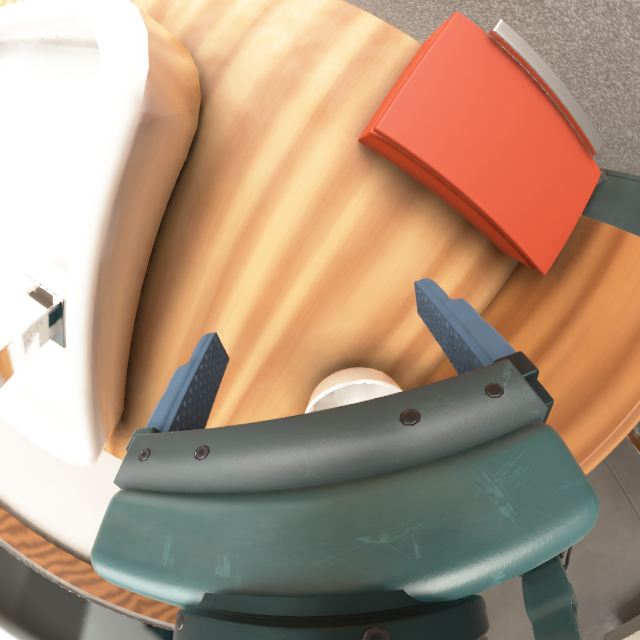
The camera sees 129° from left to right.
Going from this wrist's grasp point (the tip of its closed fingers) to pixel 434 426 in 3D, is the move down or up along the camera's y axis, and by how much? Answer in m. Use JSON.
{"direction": "down", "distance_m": 0.021}

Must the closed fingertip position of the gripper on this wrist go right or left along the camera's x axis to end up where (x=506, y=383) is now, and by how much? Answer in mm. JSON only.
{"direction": "right", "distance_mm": 45}

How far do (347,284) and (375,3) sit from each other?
1022mm

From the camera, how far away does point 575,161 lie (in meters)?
0.14

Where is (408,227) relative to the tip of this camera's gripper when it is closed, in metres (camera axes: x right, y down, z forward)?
(0.079, -0.081, 0.077)

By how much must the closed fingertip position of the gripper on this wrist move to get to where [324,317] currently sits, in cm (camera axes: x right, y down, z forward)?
(0.6, -0.4, 11.7)

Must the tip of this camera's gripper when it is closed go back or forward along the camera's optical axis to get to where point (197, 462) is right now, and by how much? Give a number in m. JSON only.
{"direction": "back", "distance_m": 0.094}

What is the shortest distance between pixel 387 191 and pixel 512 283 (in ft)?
0.53

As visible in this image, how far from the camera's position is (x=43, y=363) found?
25.8 centimetres

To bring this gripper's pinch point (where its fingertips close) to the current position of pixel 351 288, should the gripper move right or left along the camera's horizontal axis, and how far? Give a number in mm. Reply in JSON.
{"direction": "right", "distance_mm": 31}

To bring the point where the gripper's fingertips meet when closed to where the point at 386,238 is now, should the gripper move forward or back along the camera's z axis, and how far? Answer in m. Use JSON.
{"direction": "forward", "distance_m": 0.081}

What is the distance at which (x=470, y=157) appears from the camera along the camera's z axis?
14.3 cm

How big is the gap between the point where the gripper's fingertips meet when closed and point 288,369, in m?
0.16

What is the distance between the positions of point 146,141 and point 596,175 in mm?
341

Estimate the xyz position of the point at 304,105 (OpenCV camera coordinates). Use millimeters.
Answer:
(-12, -168, 178)

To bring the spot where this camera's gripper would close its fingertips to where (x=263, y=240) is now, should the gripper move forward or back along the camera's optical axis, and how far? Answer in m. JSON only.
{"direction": "forward", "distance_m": 0.079}

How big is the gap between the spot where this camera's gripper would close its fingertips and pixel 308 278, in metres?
0.10

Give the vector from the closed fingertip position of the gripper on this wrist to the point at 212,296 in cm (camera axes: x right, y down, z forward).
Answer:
(-9.9, -2.3, 10.2)

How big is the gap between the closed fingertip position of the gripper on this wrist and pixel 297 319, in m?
0.12

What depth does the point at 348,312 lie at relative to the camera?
26.8cm
